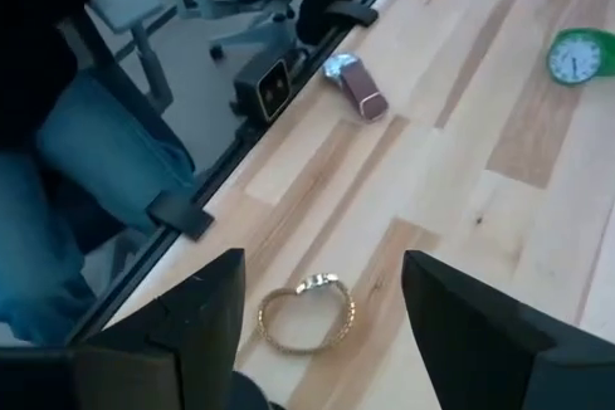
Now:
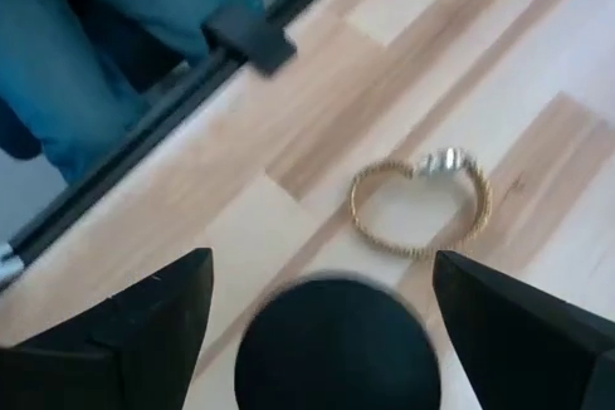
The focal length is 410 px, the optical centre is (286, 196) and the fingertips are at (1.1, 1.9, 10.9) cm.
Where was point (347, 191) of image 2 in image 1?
[257, 316]
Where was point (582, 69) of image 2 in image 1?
[406, 198]
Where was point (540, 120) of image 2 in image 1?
[384, 237]
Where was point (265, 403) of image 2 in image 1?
out of view
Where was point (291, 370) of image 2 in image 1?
out of view
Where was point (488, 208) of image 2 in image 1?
[353, 308]
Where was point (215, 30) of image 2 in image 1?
[157, 215]
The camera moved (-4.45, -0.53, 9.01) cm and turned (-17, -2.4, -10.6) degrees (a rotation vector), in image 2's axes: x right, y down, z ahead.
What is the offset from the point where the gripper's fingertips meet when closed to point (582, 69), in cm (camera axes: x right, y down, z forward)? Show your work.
In image 1: (406, 198)
Lens distortion: small
Without the rotation = (406, 198) rotated by (17, 2.4, 10.6) degrees = (439, 98)
Disparity in x = 439 − 582 = -143 px
Pixels from centre = 439 − 286 = 153 px
Depth = (focal length × move right − pixels from centre × move ahead) ÷ disparity = (410 × (-4.45) − 153 × 9.01) ÷ (-143) = (-1824.5 − 1378.53) ÷ (-143) = -3203.03 ÷ (-143) = 22.4 cm
Right of the camera ≈ 16.4 cm
Down from the camera ≈ -7.0 cm
From the fingertips = (right, down, depth) − fingertips = (16.4, -7.0, 22.4) − (1.1, 1.9, 10.9) = (15.3, -8.9, 11.5) cm
Between the fingers? no
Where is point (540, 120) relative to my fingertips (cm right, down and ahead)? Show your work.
In image 1: (384, 237)
Lens distortion: small
Without the rotation = (384, 237) rotated by (17, 2.4, 10.6) degrees = (405, 134)
Disparity in x = 405 − 540 = -135 px
Pixels from centre = 405 − 286 = 119 px
Depth = (focal length × move right − pixels from centre × move ahead) ÷ disparity = (410 × (-4.45) − 119 × 9.01) ÷ (-135) = (-1824.5 − 1072.19) ÷ (-135) = -2896.69 ÷ (-135) = 21.5 cm
Right of the camera = (x − centre x) × depth ÷ focal length = (540 − 286) × 21.5 ÷ 410 = 13.3 cm
Down from the camera = (y − centre y) × depth ÷ focal length = (120 − 196) × 21.5 ÷ 410 = -4.0 cm
From the fingertips = (right, down, depth) − fingertips = (13.3, -4.0, 21.5) − (1.1, 1.9, 10.9) = (12.2, -5.9, 10.6) cm
Between the fingers? no
